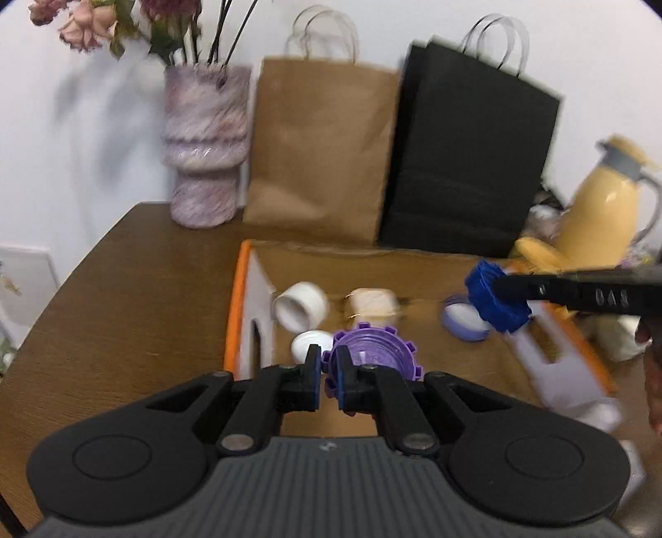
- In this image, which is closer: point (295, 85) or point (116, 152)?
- point (295, 85)
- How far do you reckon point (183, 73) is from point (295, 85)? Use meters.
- 0.163 m
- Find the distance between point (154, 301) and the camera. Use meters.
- 0.299 m
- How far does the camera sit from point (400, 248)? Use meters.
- 0.476 m
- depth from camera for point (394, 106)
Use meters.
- 0.397 m
